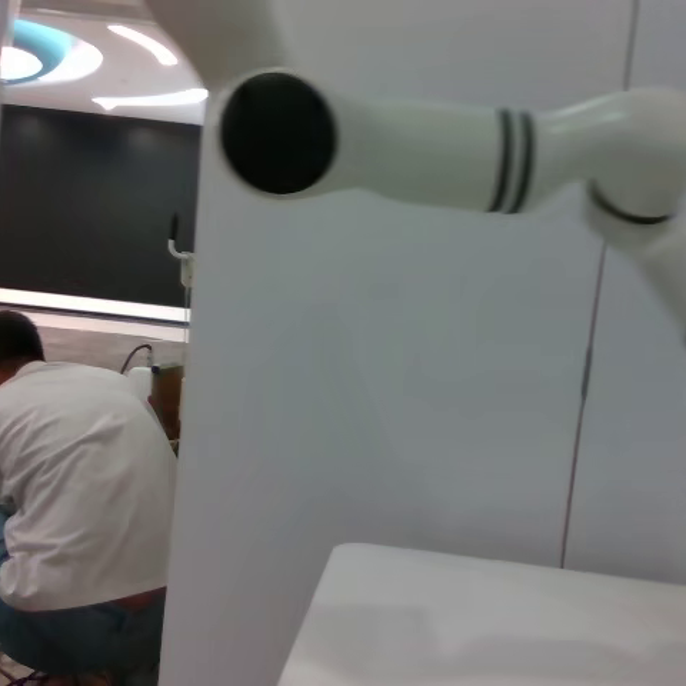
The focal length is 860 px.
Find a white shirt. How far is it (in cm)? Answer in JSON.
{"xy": [65, 446], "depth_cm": 162.1}
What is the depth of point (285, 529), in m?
0.815
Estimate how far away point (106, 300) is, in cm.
440.1
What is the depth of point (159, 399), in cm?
212.7
